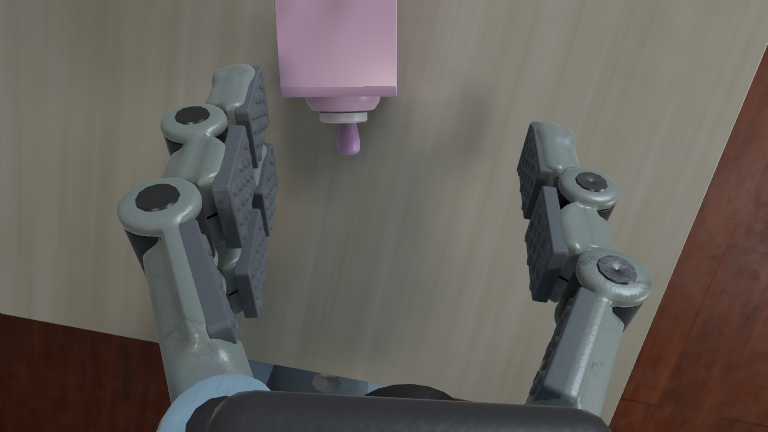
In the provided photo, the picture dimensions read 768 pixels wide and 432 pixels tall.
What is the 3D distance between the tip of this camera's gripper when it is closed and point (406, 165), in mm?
126

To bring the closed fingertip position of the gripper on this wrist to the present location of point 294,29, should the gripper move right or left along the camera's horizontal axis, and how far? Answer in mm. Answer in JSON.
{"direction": "left", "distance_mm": 38}

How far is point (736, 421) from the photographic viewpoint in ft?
4.01

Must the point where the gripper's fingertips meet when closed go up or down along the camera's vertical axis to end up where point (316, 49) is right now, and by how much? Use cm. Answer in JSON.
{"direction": "up", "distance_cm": 4.4}

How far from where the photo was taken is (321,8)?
17.6 cm

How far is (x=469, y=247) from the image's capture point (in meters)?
0.28

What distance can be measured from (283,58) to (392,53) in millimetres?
42

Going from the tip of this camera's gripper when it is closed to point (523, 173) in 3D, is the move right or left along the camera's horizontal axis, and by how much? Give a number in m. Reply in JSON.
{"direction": "right", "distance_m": 0.038}

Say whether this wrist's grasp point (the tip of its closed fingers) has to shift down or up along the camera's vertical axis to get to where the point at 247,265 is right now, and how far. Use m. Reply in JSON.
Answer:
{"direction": "down", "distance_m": 0.032}

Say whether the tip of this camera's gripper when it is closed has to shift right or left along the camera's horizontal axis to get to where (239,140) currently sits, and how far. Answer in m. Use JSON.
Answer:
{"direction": "left", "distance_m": 0.037}

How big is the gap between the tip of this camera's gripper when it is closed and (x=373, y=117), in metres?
0.12

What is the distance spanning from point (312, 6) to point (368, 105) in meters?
0.04

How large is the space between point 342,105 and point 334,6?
37 mm

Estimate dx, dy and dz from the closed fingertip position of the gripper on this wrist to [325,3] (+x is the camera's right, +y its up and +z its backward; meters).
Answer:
(-0.026, 0.059, -0.032)

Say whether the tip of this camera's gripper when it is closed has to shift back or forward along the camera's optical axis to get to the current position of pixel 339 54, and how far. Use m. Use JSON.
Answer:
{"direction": "forward", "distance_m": 0.037}

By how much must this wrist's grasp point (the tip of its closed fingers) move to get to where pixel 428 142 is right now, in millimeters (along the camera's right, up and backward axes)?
(21, 21, -122)

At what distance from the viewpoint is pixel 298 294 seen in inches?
11.49

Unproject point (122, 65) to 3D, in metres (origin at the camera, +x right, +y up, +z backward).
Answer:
(-0.142, 0.082, -0.254)

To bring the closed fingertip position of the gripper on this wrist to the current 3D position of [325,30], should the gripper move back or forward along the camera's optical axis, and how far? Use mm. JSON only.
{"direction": "forward", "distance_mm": 34}

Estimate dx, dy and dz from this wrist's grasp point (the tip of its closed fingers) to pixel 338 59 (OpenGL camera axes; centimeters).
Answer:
(-2.2, 4.0, -3.7)
